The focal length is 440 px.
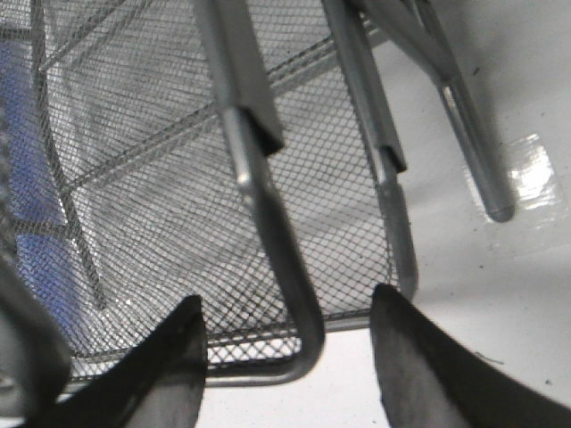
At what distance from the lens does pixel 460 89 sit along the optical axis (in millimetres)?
172

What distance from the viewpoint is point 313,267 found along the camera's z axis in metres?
0.227

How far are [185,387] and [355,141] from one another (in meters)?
0.145

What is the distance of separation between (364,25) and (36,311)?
0.118 m

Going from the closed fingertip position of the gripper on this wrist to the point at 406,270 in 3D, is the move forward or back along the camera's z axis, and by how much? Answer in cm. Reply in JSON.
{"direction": "forward", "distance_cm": 2.4}

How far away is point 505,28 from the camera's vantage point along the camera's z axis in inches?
6.80

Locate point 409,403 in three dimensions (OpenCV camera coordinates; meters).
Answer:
(0.025, 0.039, 0.087)

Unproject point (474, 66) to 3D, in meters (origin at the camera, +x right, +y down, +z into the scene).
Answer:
(0.078, -0.056, 0.179)

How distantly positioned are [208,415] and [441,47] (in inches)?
9.66

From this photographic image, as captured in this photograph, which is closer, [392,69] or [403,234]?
[403,234]

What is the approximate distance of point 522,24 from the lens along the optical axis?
0.169 m

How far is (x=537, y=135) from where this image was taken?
0.167 m

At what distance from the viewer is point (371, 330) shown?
0.116 meters

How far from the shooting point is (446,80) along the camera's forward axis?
17.0cm

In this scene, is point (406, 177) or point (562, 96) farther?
point (406, 177)

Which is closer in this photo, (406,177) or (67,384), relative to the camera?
(67,384)

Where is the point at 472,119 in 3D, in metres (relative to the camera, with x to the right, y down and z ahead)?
(0.073, -0.032, 0.171)

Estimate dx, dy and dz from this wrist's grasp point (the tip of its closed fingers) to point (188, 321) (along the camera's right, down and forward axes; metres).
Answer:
(-0.024, -0.006, -0.020)

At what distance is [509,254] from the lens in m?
0.174

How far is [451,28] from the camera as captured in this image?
18.5 centimetres

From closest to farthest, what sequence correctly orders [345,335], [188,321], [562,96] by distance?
[188,321]
[562,96]
[345,335]

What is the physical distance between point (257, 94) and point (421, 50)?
3.85 inches

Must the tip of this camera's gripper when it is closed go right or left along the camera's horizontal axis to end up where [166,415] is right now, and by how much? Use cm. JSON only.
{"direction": "left", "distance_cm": 2.4}

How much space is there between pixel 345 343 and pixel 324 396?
0.032 metres

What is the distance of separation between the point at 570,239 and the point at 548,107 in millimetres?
49

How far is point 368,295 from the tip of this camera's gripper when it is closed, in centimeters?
10.2

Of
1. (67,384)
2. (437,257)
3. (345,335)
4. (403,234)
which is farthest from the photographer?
(345,335)
